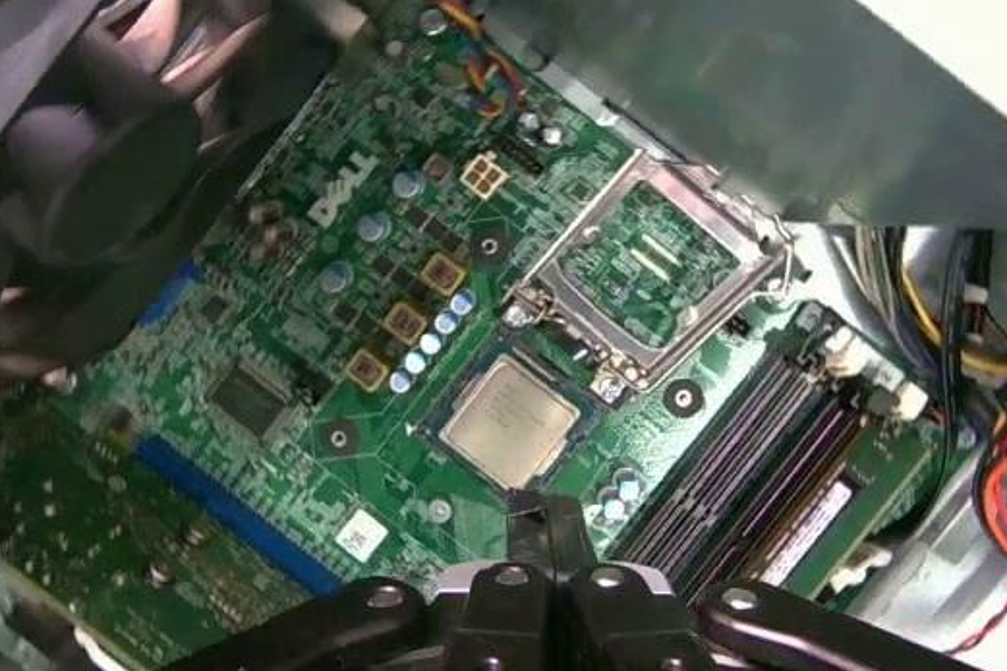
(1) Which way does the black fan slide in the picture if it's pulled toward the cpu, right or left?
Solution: Right.
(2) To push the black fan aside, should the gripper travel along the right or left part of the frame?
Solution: Left.
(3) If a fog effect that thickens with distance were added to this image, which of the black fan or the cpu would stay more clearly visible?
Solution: The black fan.
